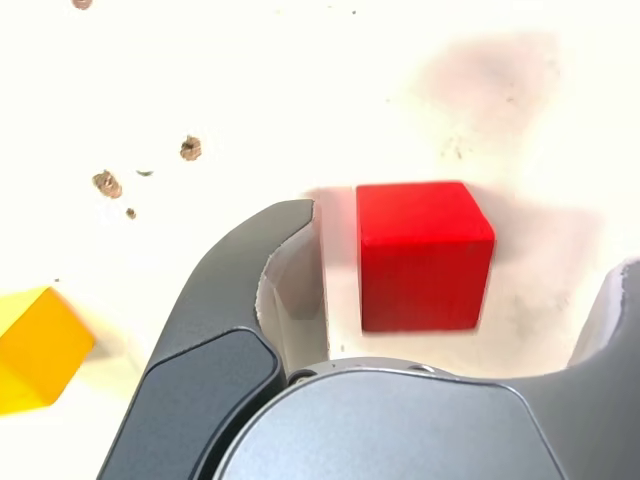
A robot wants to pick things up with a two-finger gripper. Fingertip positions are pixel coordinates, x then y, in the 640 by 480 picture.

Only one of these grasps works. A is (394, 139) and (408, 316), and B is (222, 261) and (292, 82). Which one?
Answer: A

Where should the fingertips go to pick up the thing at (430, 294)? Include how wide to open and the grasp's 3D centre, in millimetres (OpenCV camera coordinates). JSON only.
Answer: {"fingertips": [[339, 292], [458, 149]], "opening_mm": 72, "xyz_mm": [28, -4, 143]}

